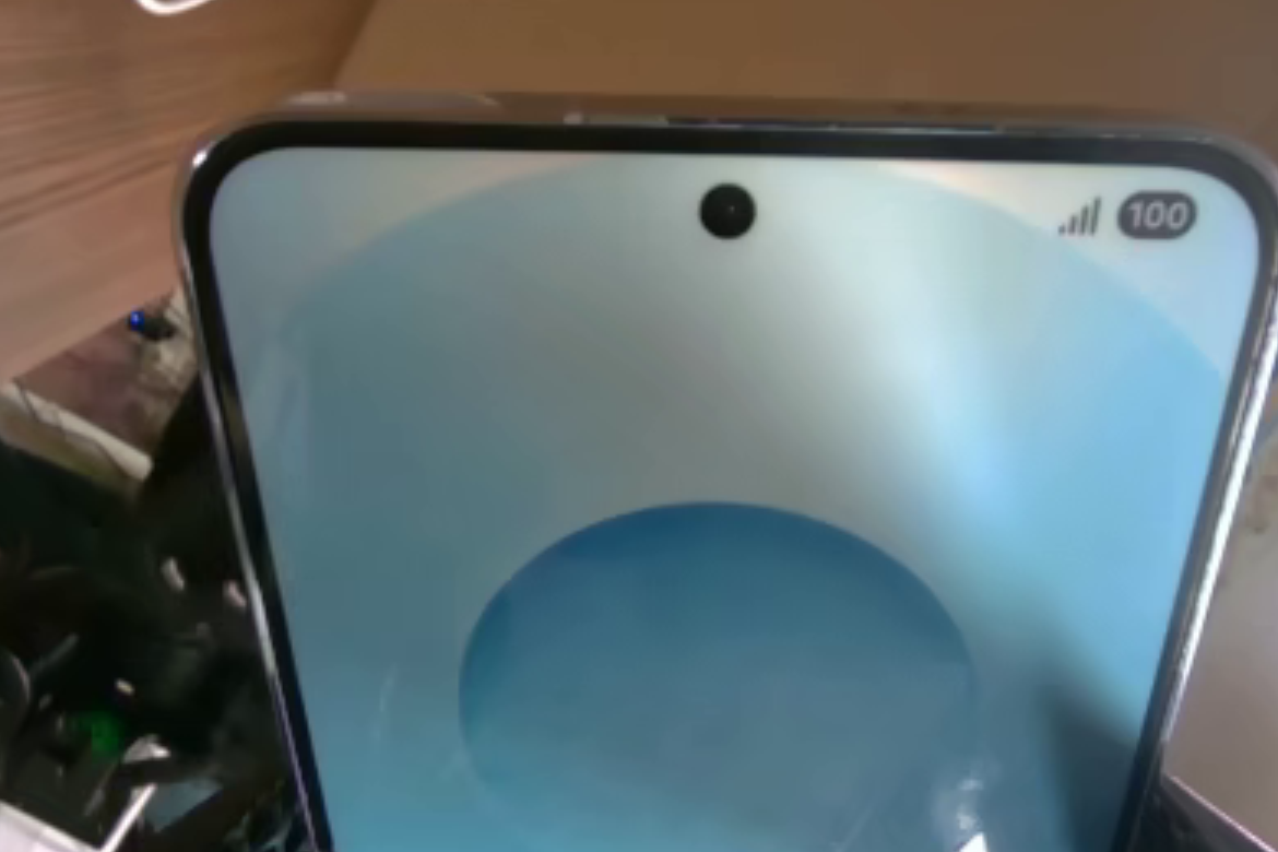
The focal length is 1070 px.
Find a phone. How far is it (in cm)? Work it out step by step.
Position in the image: (732, 417)
Opposite edges: (251, 568), (1208, 582)
Span in pixels = sqrt((1208 - 251)**2 + (582 - 568)**2) = 957 px
True span ~ 7.4 cm
Depth = focal length * true span / span in pixels = 1070 * 7.4 / 957 = 8.3 cm
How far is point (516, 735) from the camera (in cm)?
8.7
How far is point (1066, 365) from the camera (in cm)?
7.4
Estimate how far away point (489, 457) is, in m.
0.078
